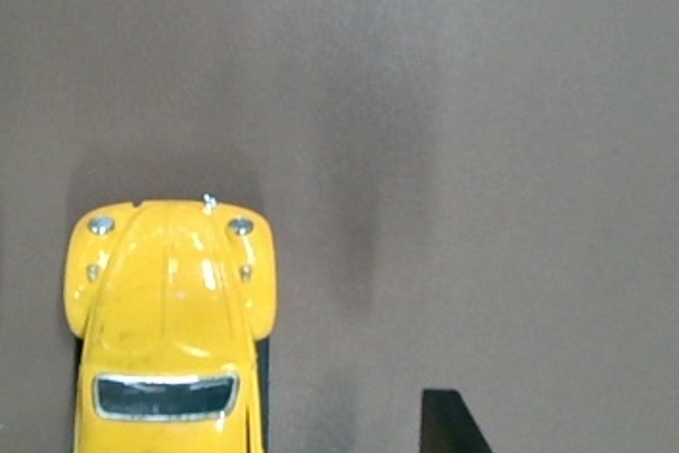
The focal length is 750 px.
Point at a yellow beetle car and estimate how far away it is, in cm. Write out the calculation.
Position in the image: (169, 285)
Edge pixels: (77, 394), (265, 394)
Span in pixels = 265 - 77 = 188 px
True span ≈ 3.8 cm
Distance = focal length · true span / span in pixels = 750 · 3.8 / 188 = 15.2 cm
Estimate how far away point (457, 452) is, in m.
0.12
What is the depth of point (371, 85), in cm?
18.1
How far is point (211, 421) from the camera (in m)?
0.14
